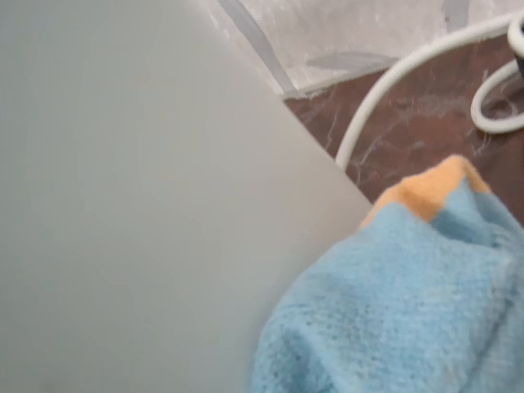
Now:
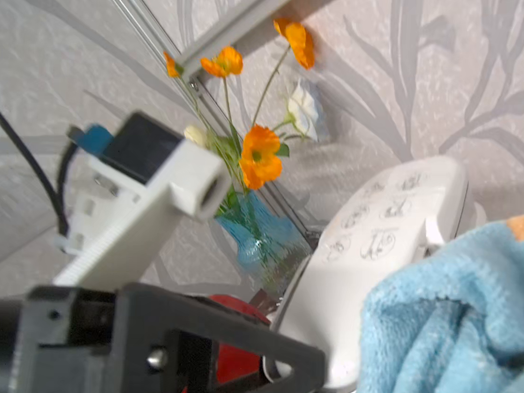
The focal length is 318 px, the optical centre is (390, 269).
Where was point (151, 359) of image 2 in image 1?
moved
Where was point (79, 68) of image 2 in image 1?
out of view
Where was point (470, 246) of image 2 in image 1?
moved
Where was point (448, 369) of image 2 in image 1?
moved
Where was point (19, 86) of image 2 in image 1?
out of view
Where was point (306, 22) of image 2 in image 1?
out of view
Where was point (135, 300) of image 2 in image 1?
moved
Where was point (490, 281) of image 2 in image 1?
moved
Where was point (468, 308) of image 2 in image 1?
moved
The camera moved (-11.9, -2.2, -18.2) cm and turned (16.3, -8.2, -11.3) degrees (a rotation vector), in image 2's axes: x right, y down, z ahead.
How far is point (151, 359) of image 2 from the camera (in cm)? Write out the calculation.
Match in image 1: it moved, so can't triangulate
Estimated depth ≈ 11.2 cm
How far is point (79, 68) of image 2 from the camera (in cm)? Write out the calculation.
Match in image 1: out of view, so can't triangulate
Estimated depth ≈ 51.5 cm
